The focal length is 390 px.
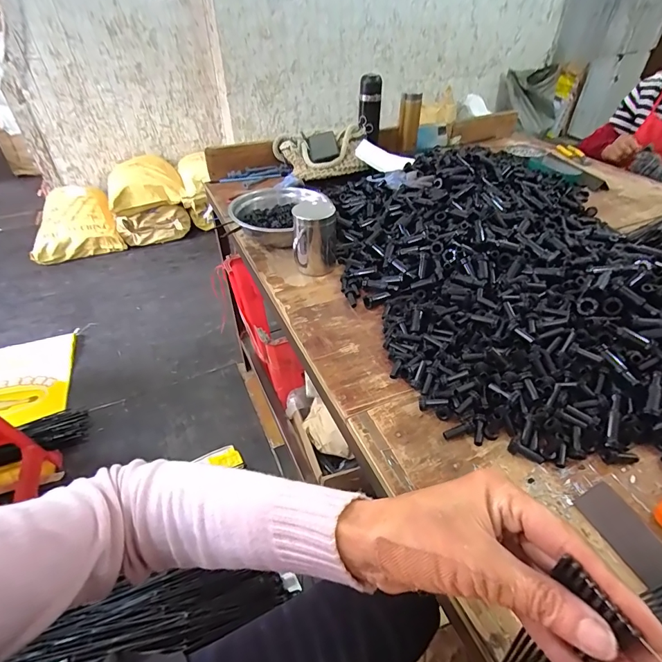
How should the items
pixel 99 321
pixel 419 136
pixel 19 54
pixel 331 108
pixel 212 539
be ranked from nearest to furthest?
1. pixel 212 539
2. pixel 419 136
3. pixel 99 321
4. pixel 19 54
5. pixel 331 108

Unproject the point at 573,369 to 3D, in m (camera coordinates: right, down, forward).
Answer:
(0.311, 0.049, 0.502)

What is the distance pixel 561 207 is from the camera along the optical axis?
0.89m

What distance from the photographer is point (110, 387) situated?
1488 mm

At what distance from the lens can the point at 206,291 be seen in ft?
6.18

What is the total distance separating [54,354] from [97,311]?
0.26m

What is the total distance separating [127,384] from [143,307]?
0.42m

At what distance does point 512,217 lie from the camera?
0.77 m

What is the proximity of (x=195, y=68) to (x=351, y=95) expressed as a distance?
3.106 feet

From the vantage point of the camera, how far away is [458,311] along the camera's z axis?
0.60m

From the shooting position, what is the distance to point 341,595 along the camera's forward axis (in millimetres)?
426

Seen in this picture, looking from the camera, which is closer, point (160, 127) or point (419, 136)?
point (419, 136)

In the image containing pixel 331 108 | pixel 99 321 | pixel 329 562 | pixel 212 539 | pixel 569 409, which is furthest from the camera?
pixel 331 108

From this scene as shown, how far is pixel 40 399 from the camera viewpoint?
142.4cm

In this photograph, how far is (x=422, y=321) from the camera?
0.60 meters

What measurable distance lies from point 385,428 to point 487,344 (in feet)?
0.61

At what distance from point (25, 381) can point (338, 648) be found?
5.115ft

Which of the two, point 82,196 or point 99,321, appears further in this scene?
point 82,196

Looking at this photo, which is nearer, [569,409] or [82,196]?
[569,409]

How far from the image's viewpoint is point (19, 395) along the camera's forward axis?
1.43 metres

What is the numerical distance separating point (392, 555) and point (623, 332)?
0.49m

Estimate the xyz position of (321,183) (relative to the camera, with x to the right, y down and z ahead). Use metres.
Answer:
(-0.024, -0.385, 1.019)

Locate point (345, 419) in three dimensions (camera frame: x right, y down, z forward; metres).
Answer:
(0.019, 0.115, 0.505)
